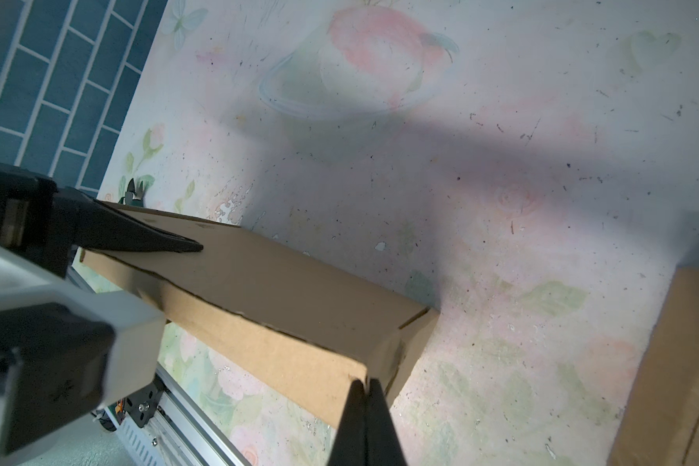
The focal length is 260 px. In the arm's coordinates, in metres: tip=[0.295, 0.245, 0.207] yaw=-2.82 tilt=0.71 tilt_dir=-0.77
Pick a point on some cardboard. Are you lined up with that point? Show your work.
Cardboard: at (673, 403)
Spot straight below the gripper: (379, 373)
Error right in the picture ≈ 0.162 m
Error up in the picture ≈ -0.038 m
Picture right, in the arm's axes = (cos(yaw), sin(yaw)) = (cos(-2.82), sin(-2.82)) = (-0.949, -0.316)
Picture up, in the arm's axes = (-sin(yaw), cos(yaw)) = (0.316, -0.949)
Move = error right × picture right + error up × picture up = 0.162 × (-0.949, -0.316) + (-0.038) × (0.316, -0.949) = (-0.166, -0.015) m
New position = tip + move = (0.295, 0.245) + (-0.166, -0.015) = (0.129, 0.230) m
Length of the move = √((-0.166)² + (-0.015)²) = 0.167 m
Lined up (within 0.02 m)? 0.167 ≥ 0.02, so no
